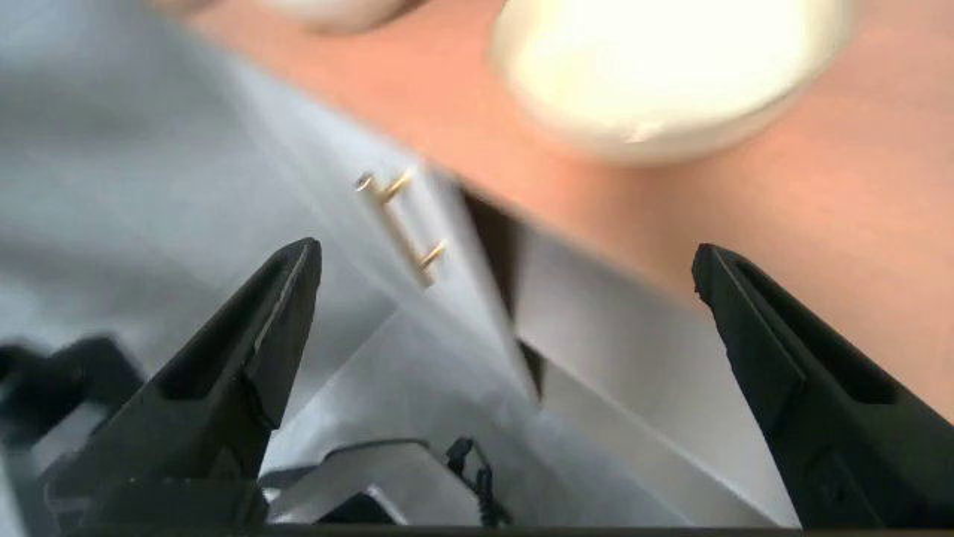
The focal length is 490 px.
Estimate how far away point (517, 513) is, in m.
0.85
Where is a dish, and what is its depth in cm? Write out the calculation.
Pixel: (673, 67)
Endpoints: (506, 82), (810, 82)
Apparent size = 810 - 506 = 304 px
Actual size ≈ 12.8 cm
Depth = focal length * actual size / apparent size = 490 * 12.8 / 304 = 20.6 cm
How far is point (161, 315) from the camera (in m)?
0.73
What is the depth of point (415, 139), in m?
0.26
